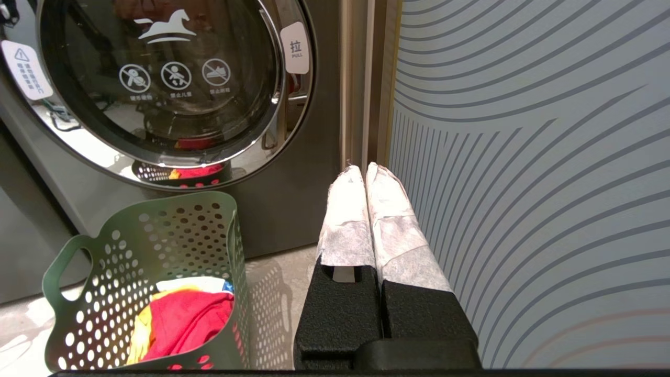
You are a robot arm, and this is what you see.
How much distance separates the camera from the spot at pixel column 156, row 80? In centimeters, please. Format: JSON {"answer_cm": 64.0}
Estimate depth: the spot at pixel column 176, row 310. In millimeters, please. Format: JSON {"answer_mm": 732}
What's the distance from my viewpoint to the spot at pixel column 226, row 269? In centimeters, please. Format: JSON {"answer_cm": 88.0}
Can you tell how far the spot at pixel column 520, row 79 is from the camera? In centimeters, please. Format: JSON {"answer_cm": 21.0}
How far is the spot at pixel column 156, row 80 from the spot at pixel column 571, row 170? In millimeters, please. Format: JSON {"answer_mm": 682}
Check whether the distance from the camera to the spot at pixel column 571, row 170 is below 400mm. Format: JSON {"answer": true}
